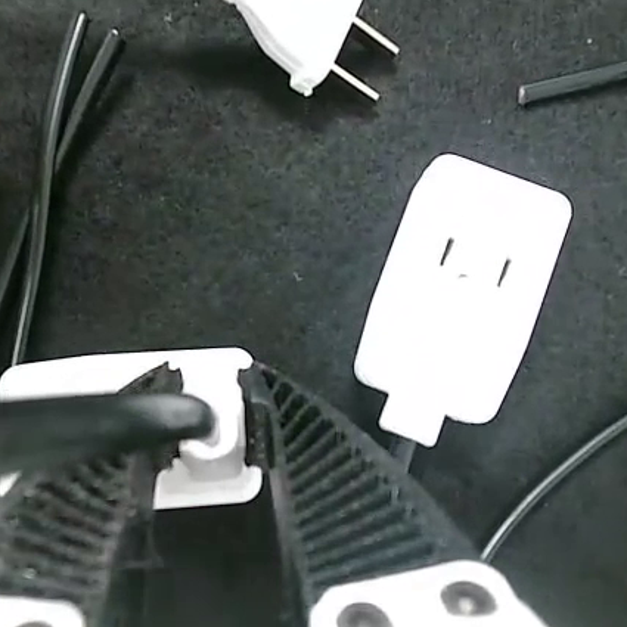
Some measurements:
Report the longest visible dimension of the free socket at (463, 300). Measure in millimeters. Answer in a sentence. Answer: My estimate is 56 mm.
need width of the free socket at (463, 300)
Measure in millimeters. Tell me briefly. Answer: About 31 mm.
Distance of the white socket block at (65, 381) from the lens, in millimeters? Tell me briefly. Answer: Around 129 mm.
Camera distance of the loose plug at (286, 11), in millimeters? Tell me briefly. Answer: 142 mm, roughly.
